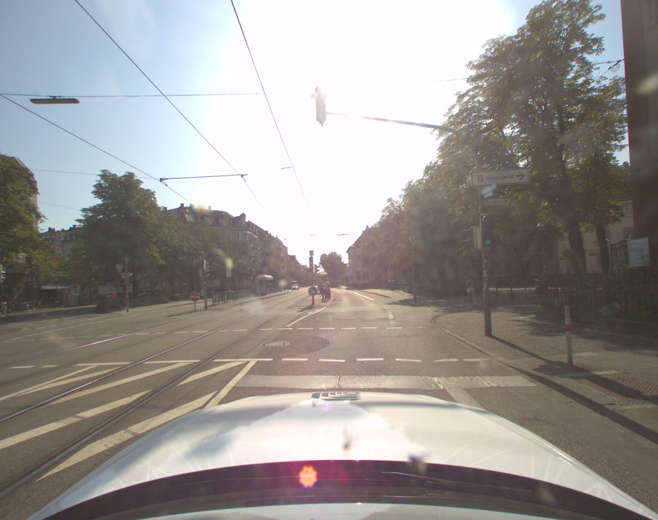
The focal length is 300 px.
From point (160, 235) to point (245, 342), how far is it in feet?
97.3

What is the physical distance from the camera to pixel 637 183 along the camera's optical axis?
11.7 meters

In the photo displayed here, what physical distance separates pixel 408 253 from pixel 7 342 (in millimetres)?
25736

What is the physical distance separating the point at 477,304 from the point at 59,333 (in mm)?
19656

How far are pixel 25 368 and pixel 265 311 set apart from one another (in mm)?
11758

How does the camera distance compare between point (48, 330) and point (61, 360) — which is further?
point (48, 330)

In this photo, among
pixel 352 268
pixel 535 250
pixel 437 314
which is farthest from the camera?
pixel 352 268

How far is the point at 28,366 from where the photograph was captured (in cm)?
633

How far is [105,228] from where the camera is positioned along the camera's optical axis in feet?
91.1

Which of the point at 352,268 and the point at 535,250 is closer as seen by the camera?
the point at 535,250

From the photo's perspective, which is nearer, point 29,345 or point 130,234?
point 29,345

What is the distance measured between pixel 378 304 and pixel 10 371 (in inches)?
665

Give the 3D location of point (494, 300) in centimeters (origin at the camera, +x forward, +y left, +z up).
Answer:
(1810, -1016, -246)

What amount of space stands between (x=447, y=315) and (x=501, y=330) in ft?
14.2

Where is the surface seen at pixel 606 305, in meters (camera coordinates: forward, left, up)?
(8.33, -7.86, -1.28)

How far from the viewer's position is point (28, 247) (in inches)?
1135

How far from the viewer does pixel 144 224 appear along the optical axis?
29896 mm

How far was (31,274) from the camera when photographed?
35.8 meters

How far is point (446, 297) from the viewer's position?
23.1 meters

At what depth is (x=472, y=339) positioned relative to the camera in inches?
289

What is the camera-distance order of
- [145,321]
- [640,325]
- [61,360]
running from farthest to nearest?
[145,321]
[61,360]
[640,325]

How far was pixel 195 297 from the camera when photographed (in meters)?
19.8

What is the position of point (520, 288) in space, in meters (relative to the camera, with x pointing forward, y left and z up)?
(30.16, -19.55, -2.91)
